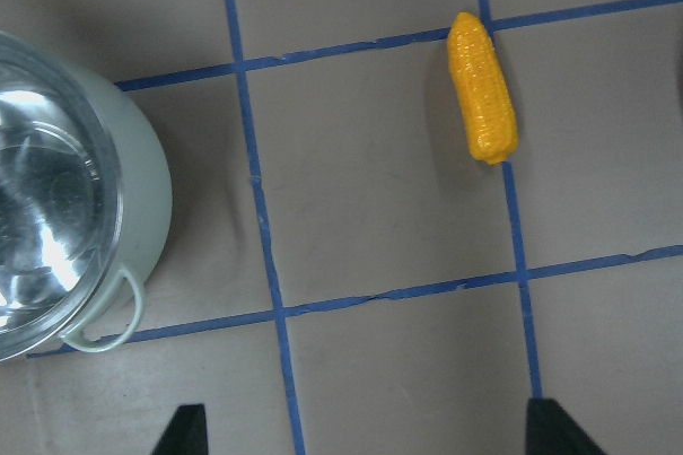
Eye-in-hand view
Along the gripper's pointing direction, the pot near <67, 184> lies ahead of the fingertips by 30.9 cm.
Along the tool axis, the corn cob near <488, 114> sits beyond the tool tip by 30.3 cm.
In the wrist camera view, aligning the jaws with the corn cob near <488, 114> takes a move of 12.9 cm to the right and 12.6 cm up.
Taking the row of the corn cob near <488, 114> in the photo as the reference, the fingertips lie below it.
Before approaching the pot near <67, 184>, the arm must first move 24.0 cm to the left and 6.5 cm up.
